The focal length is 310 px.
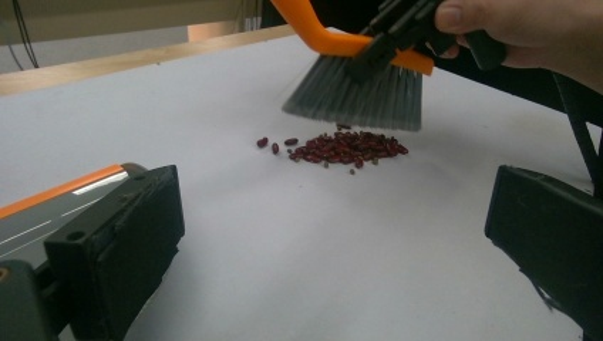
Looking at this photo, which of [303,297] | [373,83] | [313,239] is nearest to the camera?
[303,297]

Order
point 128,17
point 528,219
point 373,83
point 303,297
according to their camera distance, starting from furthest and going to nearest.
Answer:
point 128,17, point 373,83, point 303,297, point 528,219

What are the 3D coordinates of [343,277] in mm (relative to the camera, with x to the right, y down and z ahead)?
(28, 71, 205)

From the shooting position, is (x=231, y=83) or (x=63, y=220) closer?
(x=63, y=220)

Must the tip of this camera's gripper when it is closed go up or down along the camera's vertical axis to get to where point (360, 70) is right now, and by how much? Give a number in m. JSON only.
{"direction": "up", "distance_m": 0.084}

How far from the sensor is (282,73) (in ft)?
1.463

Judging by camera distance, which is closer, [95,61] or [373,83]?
[373,83]

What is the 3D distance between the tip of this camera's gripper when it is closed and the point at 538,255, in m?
0.063

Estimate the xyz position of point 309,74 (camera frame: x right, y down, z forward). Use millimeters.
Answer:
(7, -82, 262)

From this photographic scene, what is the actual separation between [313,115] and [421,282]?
15.1 centimetres

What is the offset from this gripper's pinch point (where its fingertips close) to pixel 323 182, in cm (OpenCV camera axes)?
(1.0, 0.9, 16.4)

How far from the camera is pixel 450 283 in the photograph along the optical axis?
0.212m

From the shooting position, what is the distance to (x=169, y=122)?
313mm

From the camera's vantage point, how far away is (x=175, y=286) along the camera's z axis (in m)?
0.184

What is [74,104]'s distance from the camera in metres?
0.313

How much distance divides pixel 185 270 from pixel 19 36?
4.826ft

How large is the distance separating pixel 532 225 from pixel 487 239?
0.201 meters

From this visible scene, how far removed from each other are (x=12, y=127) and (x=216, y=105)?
0.183m

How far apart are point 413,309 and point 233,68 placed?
37.2 centimetres

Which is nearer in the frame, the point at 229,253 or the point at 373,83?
the point at 229,253

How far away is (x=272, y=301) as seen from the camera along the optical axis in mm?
186

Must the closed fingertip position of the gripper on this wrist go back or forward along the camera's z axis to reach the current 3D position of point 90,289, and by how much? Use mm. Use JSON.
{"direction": "back", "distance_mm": 55}

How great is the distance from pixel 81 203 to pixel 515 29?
34.1 centimetres

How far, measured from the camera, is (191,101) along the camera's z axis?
35.1 cm

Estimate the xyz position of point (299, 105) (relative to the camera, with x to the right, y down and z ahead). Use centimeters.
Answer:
(-0.2, -5.5, 26.0)

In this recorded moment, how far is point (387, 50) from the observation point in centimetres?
24.0

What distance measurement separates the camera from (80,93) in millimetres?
331
